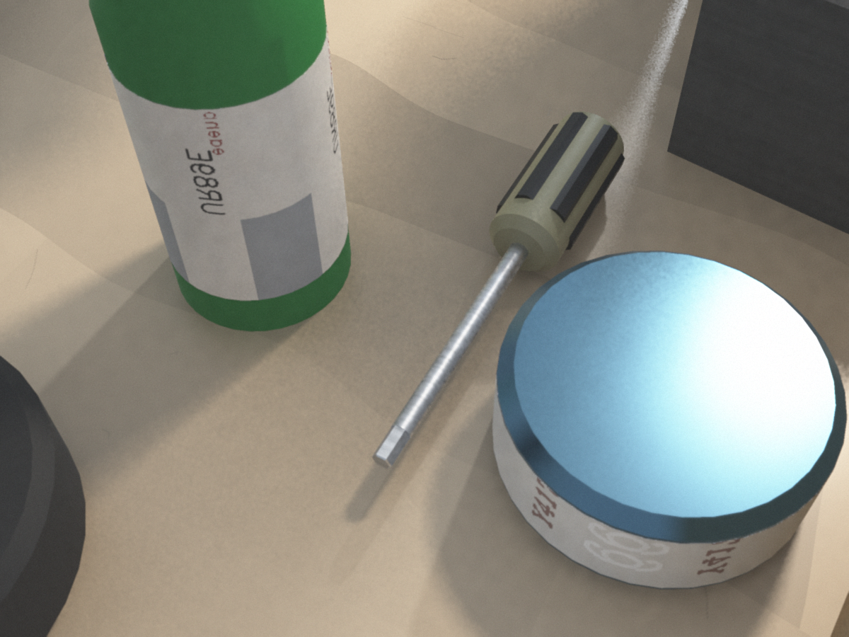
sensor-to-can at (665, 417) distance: 0.25 m.
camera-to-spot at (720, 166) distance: 0.34 m.
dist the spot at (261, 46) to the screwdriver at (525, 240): 0.11 m.
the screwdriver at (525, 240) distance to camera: 0.31 m.
